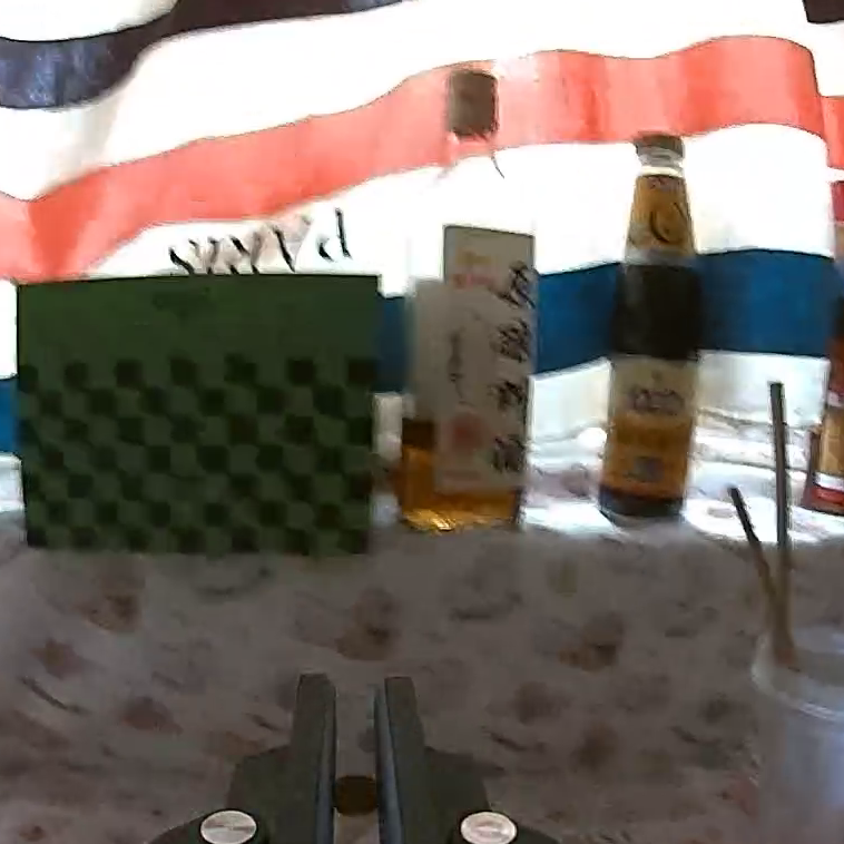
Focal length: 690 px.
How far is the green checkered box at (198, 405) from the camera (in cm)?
32.3
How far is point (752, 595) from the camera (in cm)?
36.9
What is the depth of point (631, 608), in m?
0.365
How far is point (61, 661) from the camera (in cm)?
35.0
